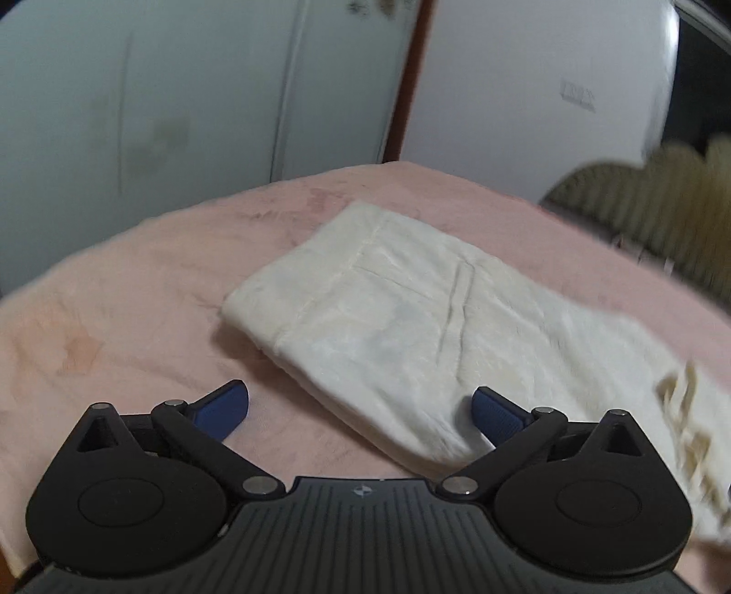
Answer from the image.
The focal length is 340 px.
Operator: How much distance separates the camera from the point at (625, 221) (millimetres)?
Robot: approx. 1157 millimetres
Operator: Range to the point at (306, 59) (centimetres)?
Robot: approx. 78.6 centimetres
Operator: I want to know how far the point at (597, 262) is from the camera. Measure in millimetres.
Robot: approx. 505 millimetres
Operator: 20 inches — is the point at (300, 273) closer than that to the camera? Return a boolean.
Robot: true
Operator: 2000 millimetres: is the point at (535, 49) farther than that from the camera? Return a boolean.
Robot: false
